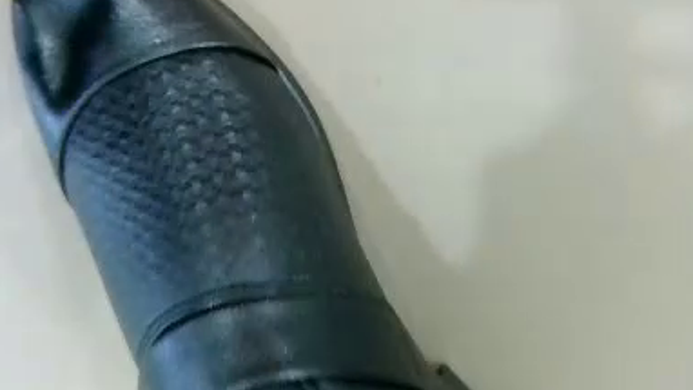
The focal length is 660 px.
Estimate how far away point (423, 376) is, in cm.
15.8
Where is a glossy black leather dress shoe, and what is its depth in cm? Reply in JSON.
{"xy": [280, 363], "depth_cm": 14.7}
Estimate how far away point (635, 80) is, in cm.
18.6
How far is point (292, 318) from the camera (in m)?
0.16
